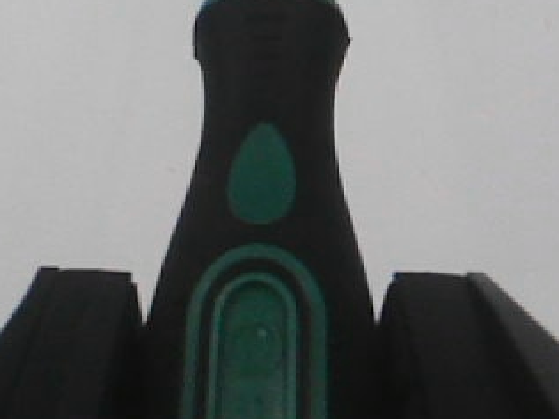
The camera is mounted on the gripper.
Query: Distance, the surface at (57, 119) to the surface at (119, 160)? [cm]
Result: roughly 2.5 cm
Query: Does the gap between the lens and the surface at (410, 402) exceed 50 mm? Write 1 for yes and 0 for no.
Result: 1
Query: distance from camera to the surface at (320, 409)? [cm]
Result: The surface at (320, 409) sits about 9.6 cm away.
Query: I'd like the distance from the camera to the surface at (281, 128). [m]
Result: About 0.109 m.
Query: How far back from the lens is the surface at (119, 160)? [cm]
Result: Approximately 29.0 cm.
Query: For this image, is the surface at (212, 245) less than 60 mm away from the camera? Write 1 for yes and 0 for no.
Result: 0
